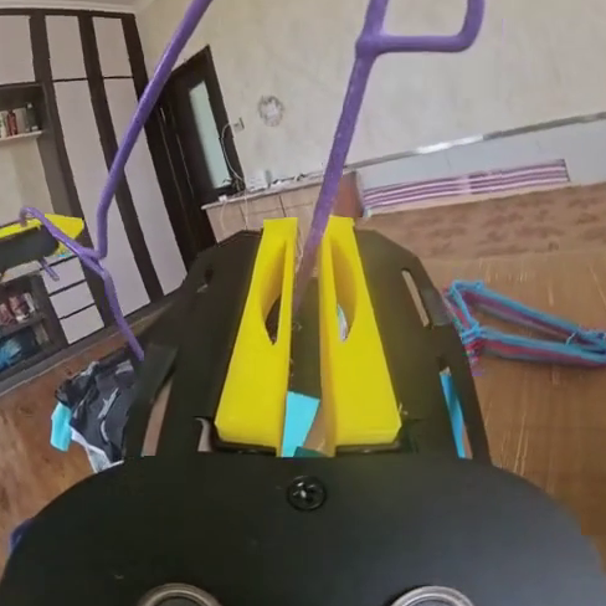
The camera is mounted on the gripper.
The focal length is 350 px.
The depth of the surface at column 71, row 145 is 9.9 ft.
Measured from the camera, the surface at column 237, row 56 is 9.1 ft away.
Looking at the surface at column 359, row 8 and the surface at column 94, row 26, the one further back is the surface at column 94, row 26.
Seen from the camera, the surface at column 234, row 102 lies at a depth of 10.0 ft.
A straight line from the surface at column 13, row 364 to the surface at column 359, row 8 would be 15.0 ft long.
